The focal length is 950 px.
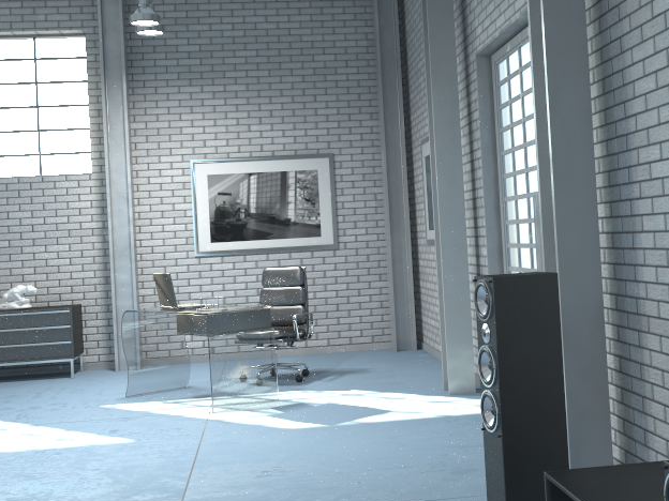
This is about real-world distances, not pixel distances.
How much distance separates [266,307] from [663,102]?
4.11 metres

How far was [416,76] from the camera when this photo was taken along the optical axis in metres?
9.38

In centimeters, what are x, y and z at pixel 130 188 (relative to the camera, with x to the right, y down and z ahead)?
(-204, -62, 963)

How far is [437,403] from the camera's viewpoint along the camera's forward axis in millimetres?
6742

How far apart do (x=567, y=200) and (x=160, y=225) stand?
6.39m

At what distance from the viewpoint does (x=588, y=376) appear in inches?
167

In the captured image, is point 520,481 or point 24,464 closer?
point 520,481

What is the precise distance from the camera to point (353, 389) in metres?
7.61

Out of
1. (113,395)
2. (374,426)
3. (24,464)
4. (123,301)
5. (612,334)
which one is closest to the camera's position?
(612,334)

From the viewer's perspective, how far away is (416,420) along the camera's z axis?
20.3 feet

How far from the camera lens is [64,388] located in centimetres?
871

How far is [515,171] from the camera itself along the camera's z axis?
6.38 metres

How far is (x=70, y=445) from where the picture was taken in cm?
609

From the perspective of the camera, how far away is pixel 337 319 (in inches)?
397

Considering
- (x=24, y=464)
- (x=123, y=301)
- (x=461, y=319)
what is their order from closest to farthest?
1. (x=24, y=464)
2. (x=461, y=319)
3. (x=123, y=301)

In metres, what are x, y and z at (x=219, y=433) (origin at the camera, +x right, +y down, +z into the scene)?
(-0.73, 1.17, 6.18)

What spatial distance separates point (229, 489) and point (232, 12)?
21.1 ft

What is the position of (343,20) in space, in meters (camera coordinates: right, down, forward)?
(0.10, -2.45, 10.07)

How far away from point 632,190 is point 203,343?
21.6 feet

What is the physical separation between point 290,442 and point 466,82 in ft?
10.1

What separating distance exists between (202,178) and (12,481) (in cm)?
513

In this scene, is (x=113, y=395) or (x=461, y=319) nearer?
(x=461, y=319)
